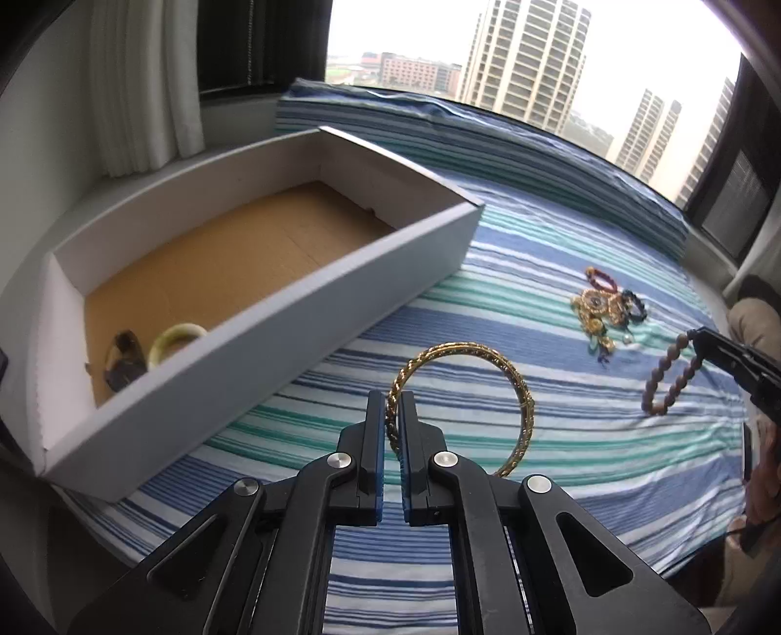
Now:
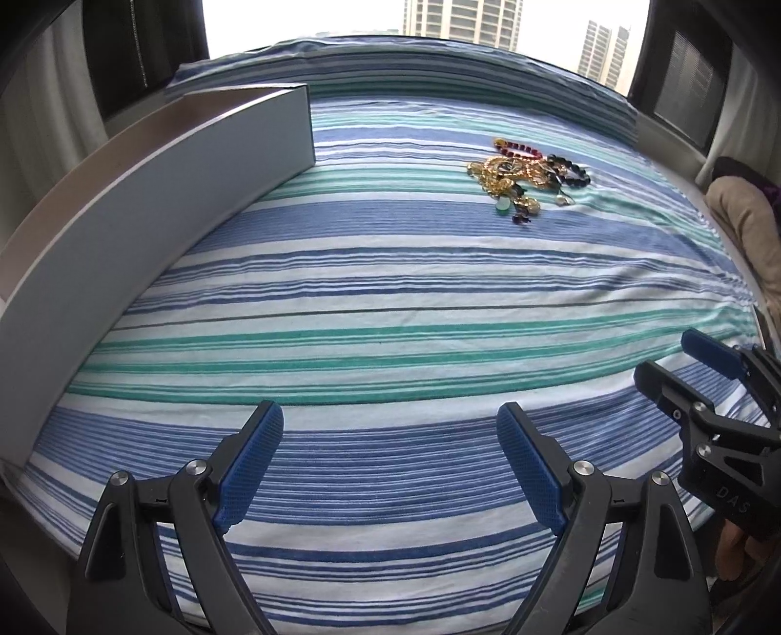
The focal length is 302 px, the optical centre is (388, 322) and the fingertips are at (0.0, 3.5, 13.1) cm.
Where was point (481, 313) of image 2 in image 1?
[576, 433]
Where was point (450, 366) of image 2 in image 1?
[560, 467]
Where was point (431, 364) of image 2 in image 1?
[549, 466]
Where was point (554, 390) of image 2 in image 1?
[606, 485]
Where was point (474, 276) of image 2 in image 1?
[575, 406]
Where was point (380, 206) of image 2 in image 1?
[519, 333]
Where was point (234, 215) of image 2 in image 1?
[400, 307]
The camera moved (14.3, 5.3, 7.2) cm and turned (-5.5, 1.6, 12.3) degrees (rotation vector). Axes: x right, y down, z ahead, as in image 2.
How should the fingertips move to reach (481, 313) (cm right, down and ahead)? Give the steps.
Same point in image 1: (576, 433)
Lens distortion: too large to triangulate
Estimated depth ≈ 19.2 cm
Right of the camera ≈ 6.1 cm
Down from the camera ≈ -0.6 cm
From the fingertips = (right, down, depth) - fingertips = (6.1, -0.6, 19.2) - (0.0, 3.5, 13.1) = (6.1, -4.1, 6.1) cm
Is that point where the fingertips would close? no
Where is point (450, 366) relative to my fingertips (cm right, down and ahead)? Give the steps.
Same point in image 1: (560, 467)
Lens distortion: too large to triangulate
Estimated depth ≈ 17.0 cm
Right of the camera = (x - centre x) * depth / focal length = (450 - 388) * 17.0 / 302 = 3.5 cm
Down from the camera = (y - centre y) * depth / focal length = (366 - 322) * 17.0 / 302 = 2.5 cm
From the fingertips = (right, down, depth) - fingertips = (3.5, 2.5, 17.0) - (0.0, 3.5, 13.1) = (3.5, -1.0, 3.9) cm
Is that point where the fingertips would close? no
